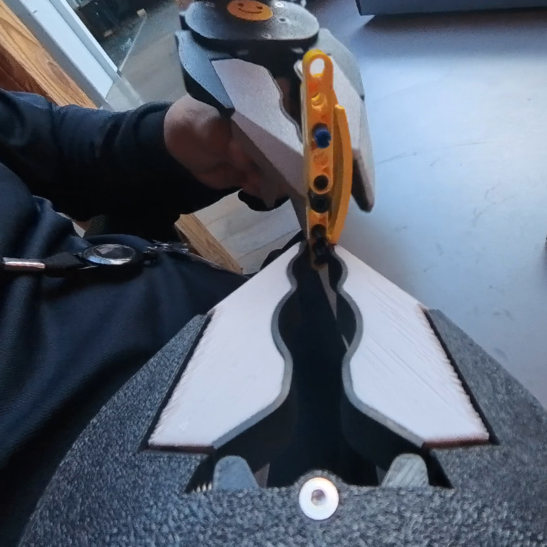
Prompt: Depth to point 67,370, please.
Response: 0.160 m

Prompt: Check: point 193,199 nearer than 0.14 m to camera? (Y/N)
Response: N

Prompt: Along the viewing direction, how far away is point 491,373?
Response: 0.070 m

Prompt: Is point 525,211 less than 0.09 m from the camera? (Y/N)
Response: N

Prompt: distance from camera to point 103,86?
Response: 4.417 m

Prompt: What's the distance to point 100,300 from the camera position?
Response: 0.193 m

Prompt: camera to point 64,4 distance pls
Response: 4.320 m

